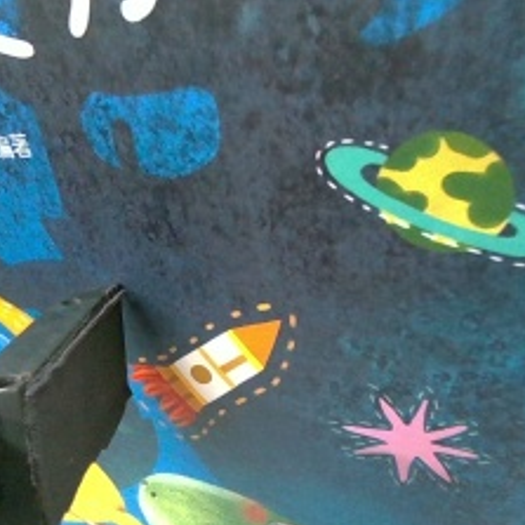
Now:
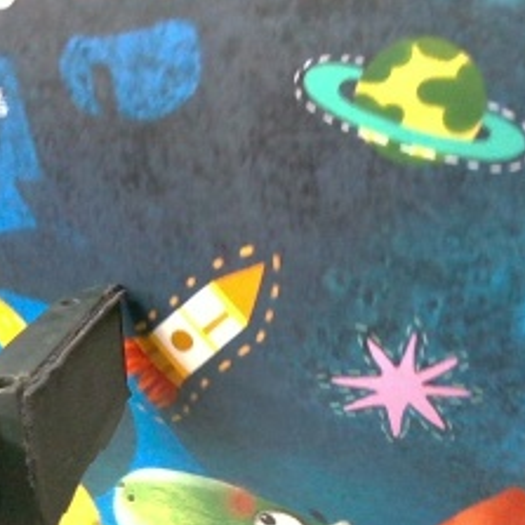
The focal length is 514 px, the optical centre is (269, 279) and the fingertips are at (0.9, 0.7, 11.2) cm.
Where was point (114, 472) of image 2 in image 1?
[138, 471]
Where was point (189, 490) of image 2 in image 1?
[207, 496]
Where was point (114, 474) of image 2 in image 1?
[138, 473]
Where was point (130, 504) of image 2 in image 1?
[152, 499]
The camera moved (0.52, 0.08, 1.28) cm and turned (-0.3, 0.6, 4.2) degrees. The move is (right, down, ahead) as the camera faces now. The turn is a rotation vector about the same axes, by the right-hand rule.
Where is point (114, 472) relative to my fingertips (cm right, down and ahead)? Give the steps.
Same point in image 1: (138, 471)
Lens distortion: small
Without the rotation = (138, 471) rotated by (0.3, -0.6, -4.2) degrees = (147, 478)
Disparity in x = 147 - 114 = 33 px
Pixels from centre = 147 - 269 = -122 px
Depth = (focal length * move right - pixels from centre * move ahead) / disparity = (514 * 0.52 - (-122) * 1.28) / 33 = (267.28 - (-156.16)) / 33 = 423.44 / 33 = 12.8 cm
Right of the camera = (x - centre x) * depth / focal length = (114 - 269) * 12.8 / 514 = -3.9 cm
Down from the camera = (y - centre y) * depth / focal length = (472 - 279) * 12.8 / 514 = 4.8 cm
Offset = (right, down, depth) - fingertips = (-3.9, 4.8, 12.8) - (0.9, 0.7, 11.2) = (-4.8, 4.1, 1.6) cm
Would closing now pinch that exact spot? no
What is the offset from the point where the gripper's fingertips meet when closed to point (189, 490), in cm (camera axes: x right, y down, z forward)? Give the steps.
Same point in image 1: (207, 496)
Lens distortion: small
Without the rotation = (207, 496) rotated by (0.3, -0.6, -4.2) degrees = (218, 497)
Disparity in x = 218 - 189 = 29 px
Pixels from centre = 218 - 269 = -51 px
Depth = (focal length * move right - pixels from centre * move ahead) / disparity = (514 * 0.52 - (-51) * 1.28) / 29 = (267.28 - (-65.28)) / 29 = 332.56 / 29 = 11.5 cm
Right of the camera = (x - centre x) * depth / focal length = (189 - 269) * 11.5 / 514 = -1.8 cm
Down from the camera = (y - centre y) * depth / focal length = (490 - 279) * 11.5 / 514 = 4.7 cm
Offset = (right, down, depth) - fingertips = (-1.8, 4.7, 11.5) - (0.9, 0.7, 11.2) = (-2.7, 4.0, 0.3) cm
Would closing now pinch that exact spot? no
